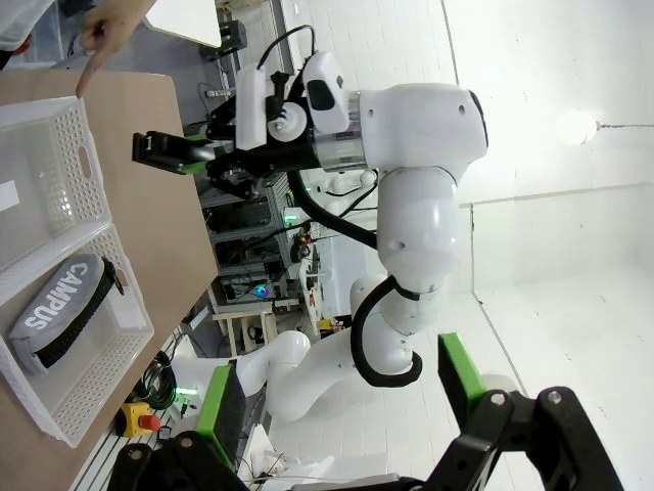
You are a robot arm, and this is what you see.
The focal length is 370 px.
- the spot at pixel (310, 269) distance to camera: 2730 mm
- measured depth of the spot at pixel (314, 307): 2596 mm
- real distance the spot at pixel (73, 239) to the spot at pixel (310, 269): 2303 mm
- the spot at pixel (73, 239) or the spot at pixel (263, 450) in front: the spot at pixel (73, 239)
